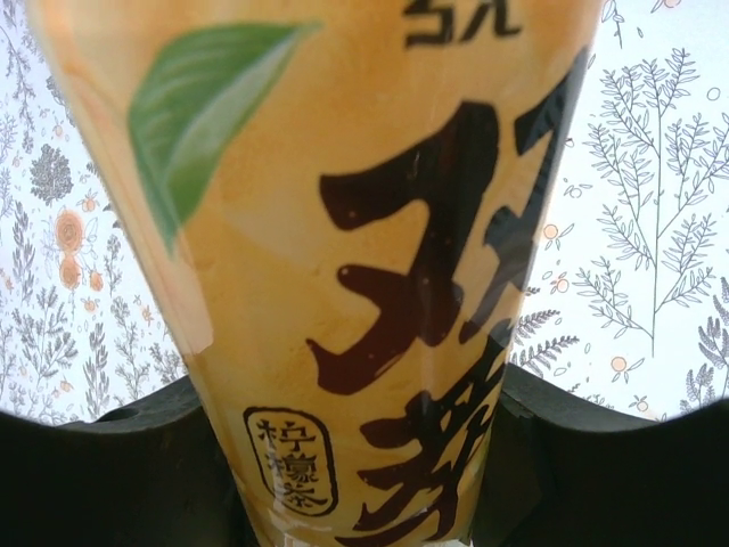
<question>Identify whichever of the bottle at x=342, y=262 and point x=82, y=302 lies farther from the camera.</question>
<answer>point x=82, y=302</answer>
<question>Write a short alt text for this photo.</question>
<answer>Close-up of a yellow-orange drink container with a green leaf and dark Chinese characters, in front of a white plant-patterned surface.</answer>
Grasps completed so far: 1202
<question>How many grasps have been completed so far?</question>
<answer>1202 grasps</answer>
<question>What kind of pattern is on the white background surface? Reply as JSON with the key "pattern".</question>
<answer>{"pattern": "botanical, with line-drawn plants and small orange flowers or fruit"}</answer>
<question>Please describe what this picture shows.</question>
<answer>A yellow-orange container labelled as lemon tea in Chinese is seen up close between dark gripper fingers, with a white botanical-print surface behind it.</answer>
